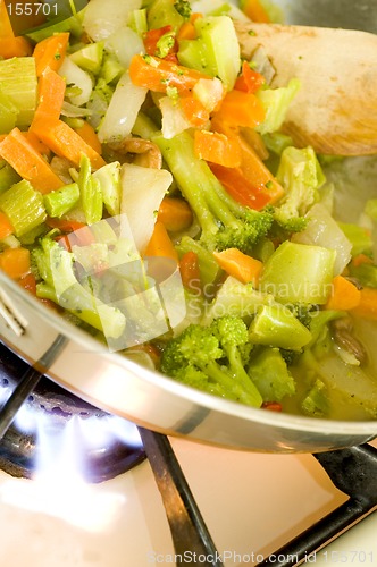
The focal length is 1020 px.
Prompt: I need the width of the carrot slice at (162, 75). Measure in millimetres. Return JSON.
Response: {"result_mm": 13}

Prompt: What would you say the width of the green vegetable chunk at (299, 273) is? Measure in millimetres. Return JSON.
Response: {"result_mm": 24}

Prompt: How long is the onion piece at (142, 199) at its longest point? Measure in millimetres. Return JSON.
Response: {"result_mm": 34}

